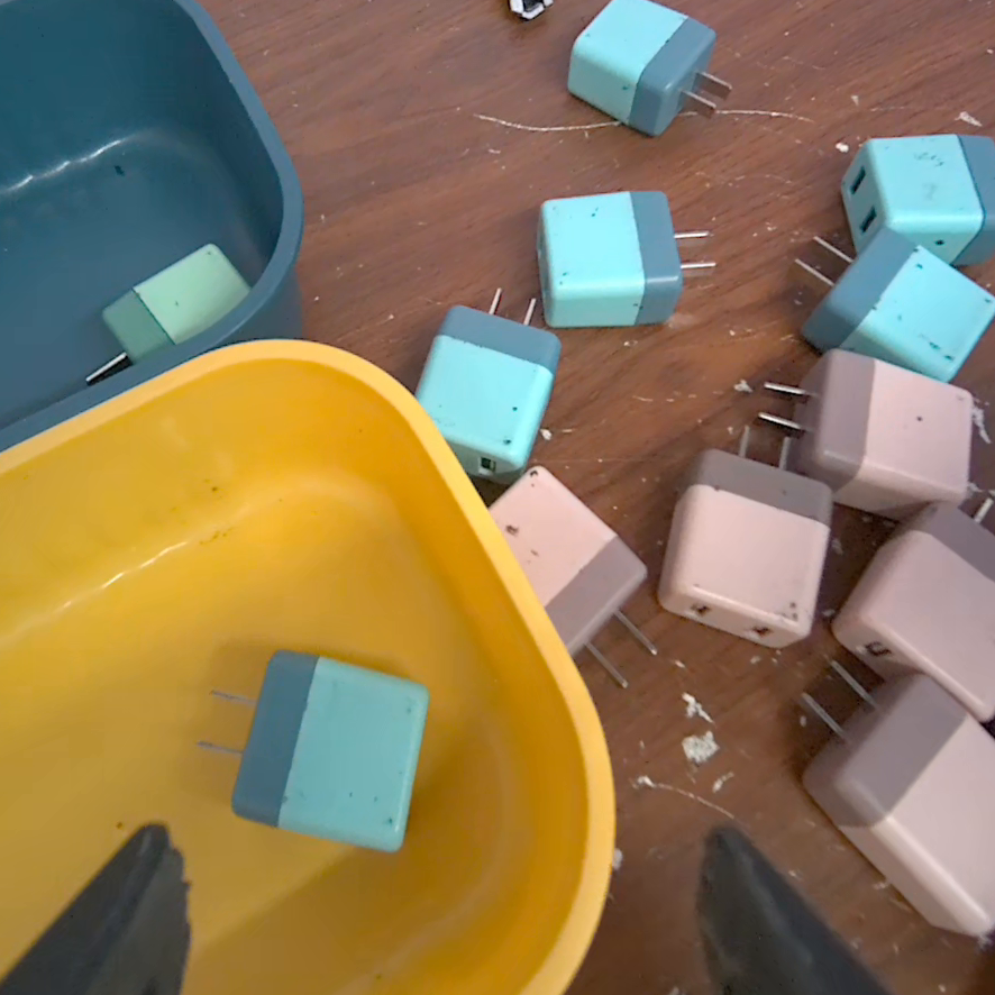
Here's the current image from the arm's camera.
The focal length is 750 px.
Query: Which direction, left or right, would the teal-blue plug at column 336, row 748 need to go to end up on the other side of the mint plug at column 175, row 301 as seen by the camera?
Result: Left.
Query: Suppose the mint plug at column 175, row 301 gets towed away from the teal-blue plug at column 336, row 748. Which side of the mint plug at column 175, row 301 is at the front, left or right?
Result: Left.
